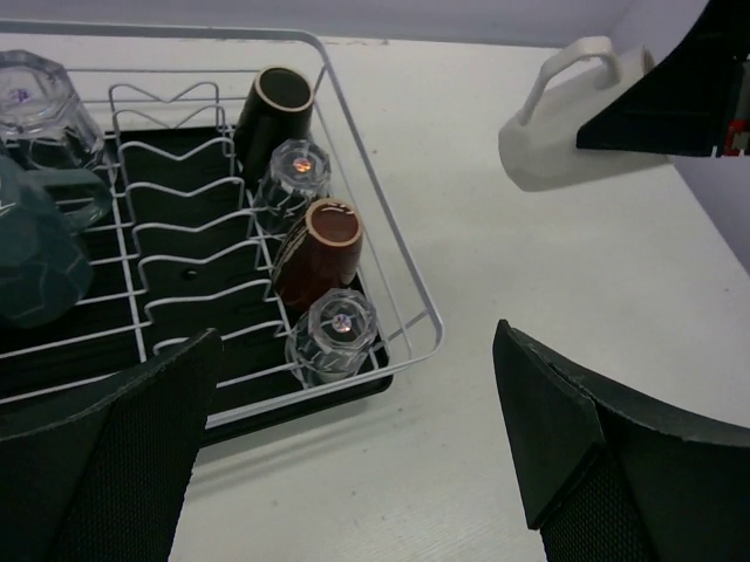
Horizontal direction the grey-blue faceted mug must be moved in the image to align with the gripper: right.
From the camera's view, the round dark brown cup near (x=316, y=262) is located, with respect to the hand, on the left.
